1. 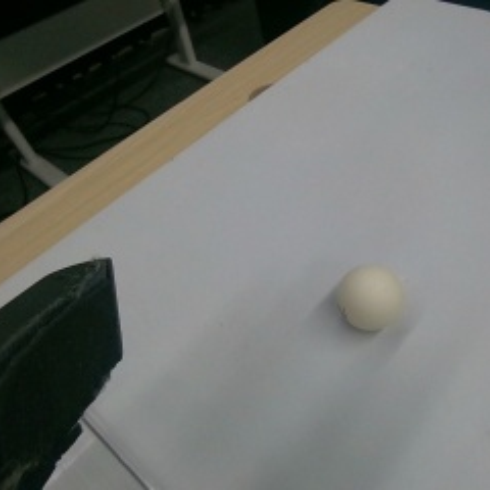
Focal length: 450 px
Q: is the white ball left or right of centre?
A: right
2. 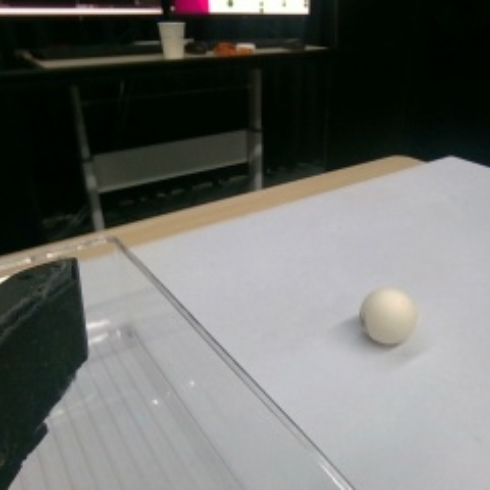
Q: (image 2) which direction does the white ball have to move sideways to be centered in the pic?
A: left
